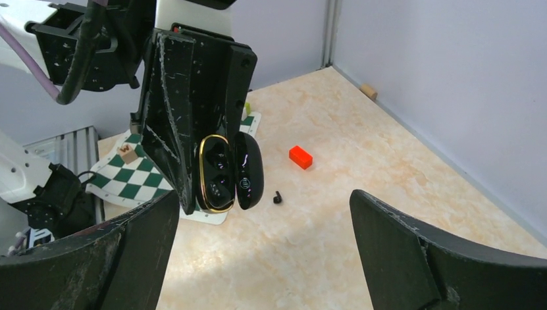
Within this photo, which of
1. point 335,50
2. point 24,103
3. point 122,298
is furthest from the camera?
point 335,50

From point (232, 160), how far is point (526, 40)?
52.9 centimetres

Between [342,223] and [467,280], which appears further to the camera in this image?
[342,223]

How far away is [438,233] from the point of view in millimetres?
91

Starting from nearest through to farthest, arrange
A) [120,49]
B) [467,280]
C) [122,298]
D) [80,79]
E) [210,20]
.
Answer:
[467,280], [122,298], [80,79], [210,20], [120,49]

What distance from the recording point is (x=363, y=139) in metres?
0.685

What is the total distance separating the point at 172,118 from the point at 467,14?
1.885 ft

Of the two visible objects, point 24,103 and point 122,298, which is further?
point 24,103

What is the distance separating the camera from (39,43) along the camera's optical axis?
24.7 centimetres

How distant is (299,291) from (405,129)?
1.541 ft

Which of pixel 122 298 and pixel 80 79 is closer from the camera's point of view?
pixel 122 298

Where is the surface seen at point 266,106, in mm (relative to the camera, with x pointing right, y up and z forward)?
(-20, 131, 780)

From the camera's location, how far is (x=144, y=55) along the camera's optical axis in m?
0.284

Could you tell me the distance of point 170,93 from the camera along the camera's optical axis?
0.643ft

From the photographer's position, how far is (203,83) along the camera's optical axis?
0.227 metres

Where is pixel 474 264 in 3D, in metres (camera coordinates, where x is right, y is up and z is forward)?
(0.043, -0.023, 0.060)

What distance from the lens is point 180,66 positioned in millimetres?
195

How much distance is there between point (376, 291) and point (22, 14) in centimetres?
35.4

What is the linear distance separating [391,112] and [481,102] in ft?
0.776

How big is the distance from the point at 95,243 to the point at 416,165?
65.9 cm

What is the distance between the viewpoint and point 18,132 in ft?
2.228

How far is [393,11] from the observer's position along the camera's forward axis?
659mm

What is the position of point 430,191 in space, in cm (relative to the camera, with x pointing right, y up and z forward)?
(32.2, -7.5, 58.0)
